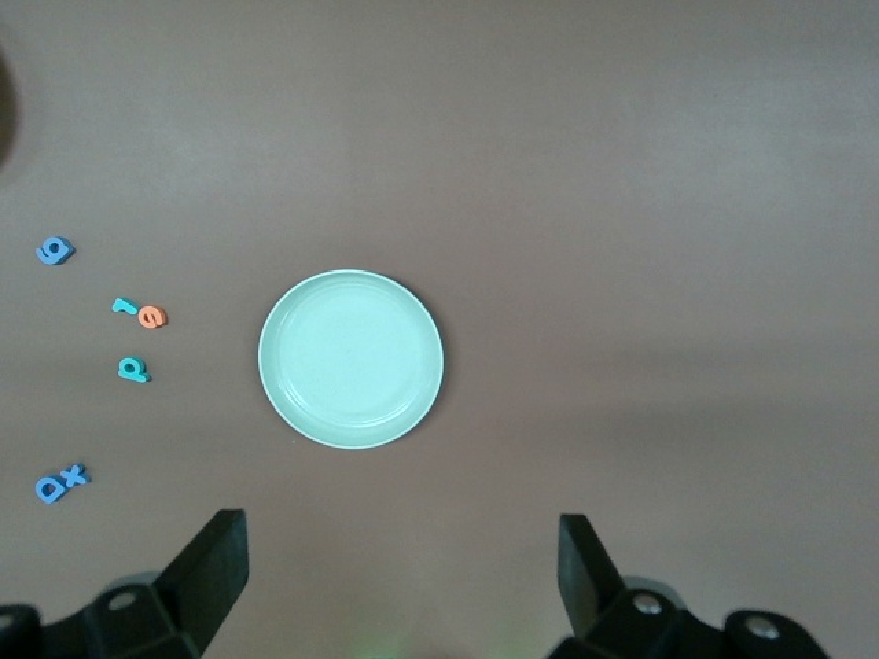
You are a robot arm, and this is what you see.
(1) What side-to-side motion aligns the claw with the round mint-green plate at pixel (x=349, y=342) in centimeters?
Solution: left by 8.8
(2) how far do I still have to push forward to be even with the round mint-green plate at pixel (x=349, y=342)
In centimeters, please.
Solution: 42.6
